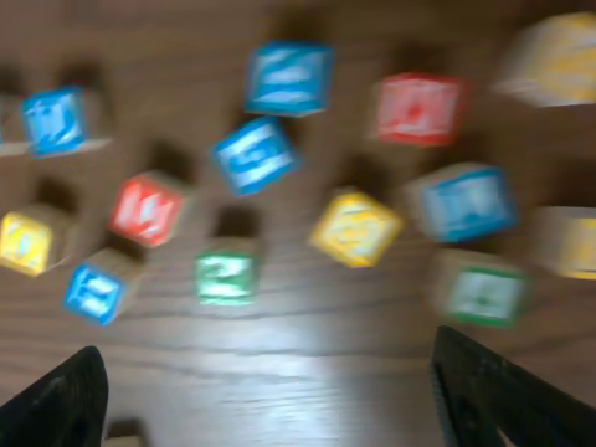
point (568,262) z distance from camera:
21cm.
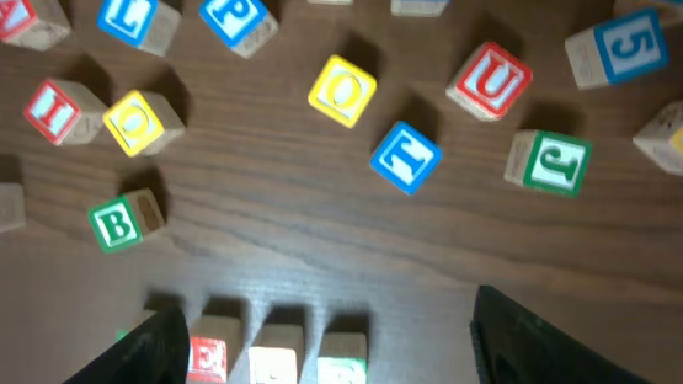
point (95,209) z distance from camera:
24cm.
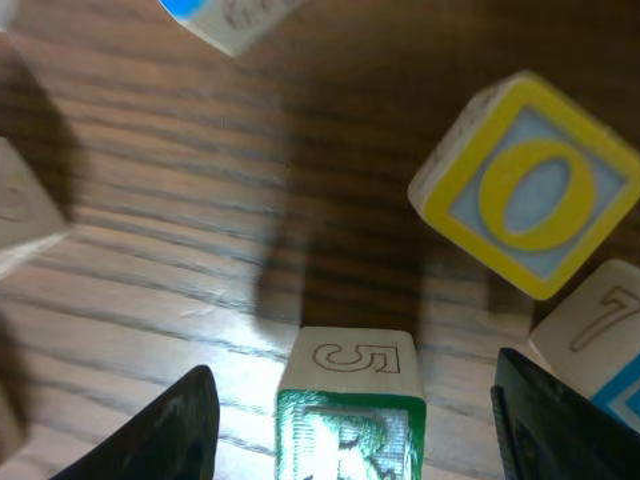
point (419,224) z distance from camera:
11cm.
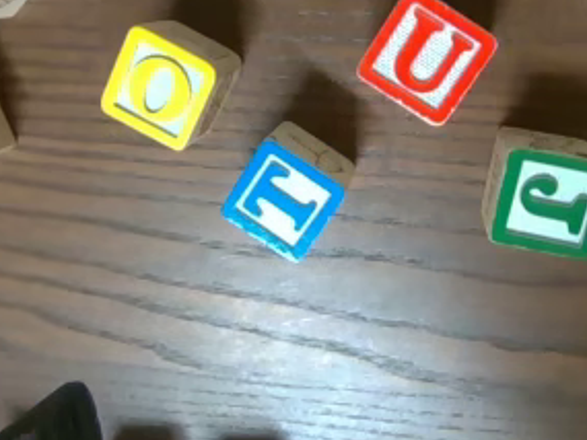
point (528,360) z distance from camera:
24cm.
